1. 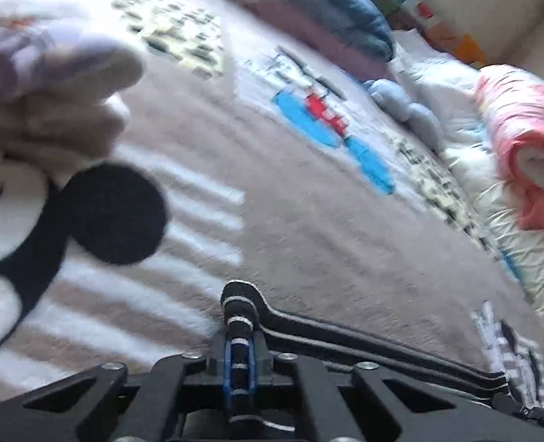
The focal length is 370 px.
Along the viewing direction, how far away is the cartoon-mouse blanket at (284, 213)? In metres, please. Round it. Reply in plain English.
Maybe 0.24 m.
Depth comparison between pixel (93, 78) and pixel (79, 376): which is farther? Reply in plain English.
Pixel (93, 78) is the more distant one.
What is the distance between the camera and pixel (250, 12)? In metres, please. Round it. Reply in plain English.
About 0.73 m.
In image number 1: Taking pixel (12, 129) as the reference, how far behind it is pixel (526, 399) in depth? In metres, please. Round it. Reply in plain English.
0.19 m farther.
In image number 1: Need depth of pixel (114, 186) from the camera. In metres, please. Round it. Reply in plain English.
It's roughly 0.17 m from the lens.
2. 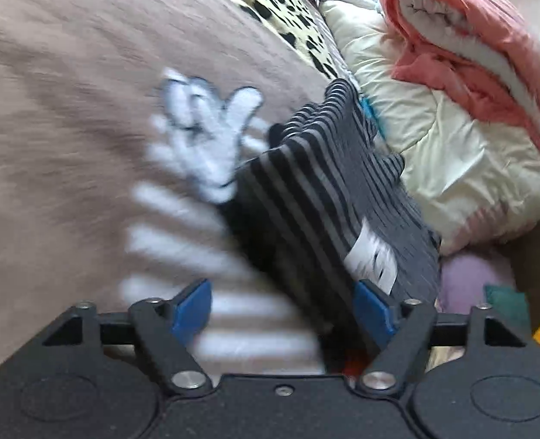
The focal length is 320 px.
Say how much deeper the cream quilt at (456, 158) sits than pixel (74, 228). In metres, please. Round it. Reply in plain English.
Around 0.35 m deeper.
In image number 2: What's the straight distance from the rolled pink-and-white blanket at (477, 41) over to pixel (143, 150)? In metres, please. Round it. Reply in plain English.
~0.63 m
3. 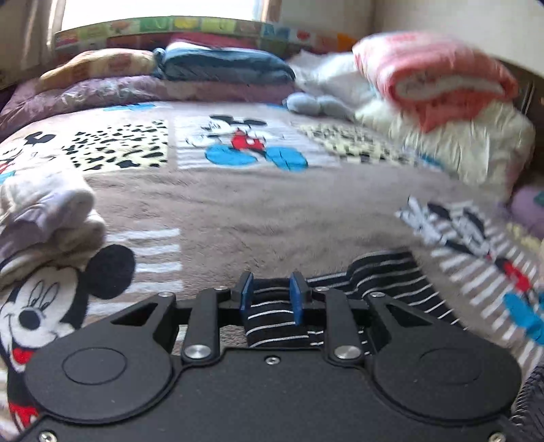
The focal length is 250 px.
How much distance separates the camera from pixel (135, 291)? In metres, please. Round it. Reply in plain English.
I'd estimate 0.18 m.
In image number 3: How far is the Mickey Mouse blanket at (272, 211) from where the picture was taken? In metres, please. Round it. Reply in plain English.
Around 0.30 m.
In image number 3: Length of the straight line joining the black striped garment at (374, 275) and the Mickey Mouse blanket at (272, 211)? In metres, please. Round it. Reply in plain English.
~0.14 m
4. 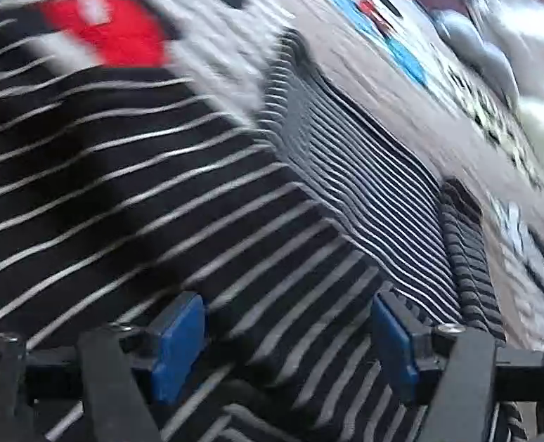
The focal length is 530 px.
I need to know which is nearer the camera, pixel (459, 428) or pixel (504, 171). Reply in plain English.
Pixel (459, 428) is closest.
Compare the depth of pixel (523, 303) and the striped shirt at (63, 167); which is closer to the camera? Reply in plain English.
Looks like the striped shirt at (63, 167).
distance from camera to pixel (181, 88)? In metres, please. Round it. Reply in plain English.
Maybe 0.24 m.
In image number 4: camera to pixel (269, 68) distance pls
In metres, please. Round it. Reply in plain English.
Roughly 0.36 m.
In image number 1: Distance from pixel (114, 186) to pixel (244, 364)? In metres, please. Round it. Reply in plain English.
Roughly 0.11 m in a straight line.
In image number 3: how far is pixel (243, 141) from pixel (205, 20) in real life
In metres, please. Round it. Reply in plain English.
I'd say 1.04 m.
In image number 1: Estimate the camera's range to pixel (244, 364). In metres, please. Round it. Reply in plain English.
Roughly 0.11 m from the viewpoint.
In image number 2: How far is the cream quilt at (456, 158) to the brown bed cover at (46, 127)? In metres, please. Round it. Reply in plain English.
roughly 0.53 m
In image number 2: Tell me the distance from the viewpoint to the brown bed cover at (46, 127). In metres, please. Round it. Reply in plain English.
Close to 0.11 m.
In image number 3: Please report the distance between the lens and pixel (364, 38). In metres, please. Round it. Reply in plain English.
Roughly 1.33 m.
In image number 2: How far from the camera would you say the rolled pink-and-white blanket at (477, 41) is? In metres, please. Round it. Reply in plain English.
Looks like 0.45 m.
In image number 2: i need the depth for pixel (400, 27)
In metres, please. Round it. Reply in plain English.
0.49 m from the camera.
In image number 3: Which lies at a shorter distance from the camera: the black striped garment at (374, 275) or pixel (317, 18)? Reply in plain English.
Pretty sure it's the black striped garment at (374, 275).
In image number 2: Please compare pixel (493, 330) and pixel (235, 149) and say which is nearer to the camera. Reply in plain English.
Pixel (493, 330) is closer to the camera.
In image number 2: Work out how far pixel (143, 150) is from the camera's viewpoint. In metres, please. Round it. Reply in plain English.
It's about 0.15 m away.
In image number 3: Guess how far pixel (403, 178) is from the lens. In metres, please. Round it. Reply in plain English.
Depth: 0.47 m.
